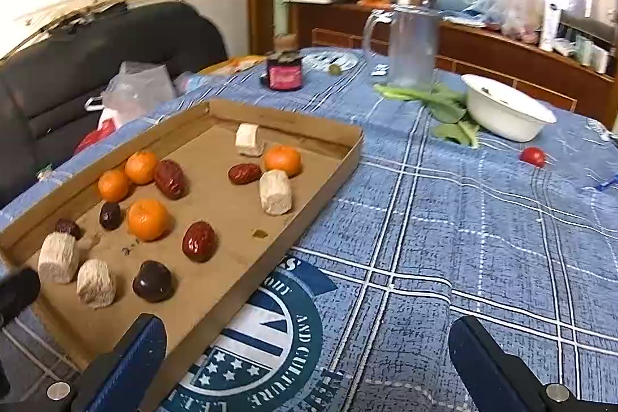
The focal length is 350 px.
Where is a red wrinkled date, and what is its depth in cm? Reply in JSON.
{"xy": [200, 241], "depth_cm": 23.4}
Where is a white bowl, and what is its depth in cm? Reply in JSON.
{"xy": [498, 108], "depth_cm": 38.2}
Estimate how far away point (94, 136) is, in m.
0.699
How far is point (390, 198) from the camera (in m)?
0.310
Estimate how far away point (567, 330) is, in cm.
19.0
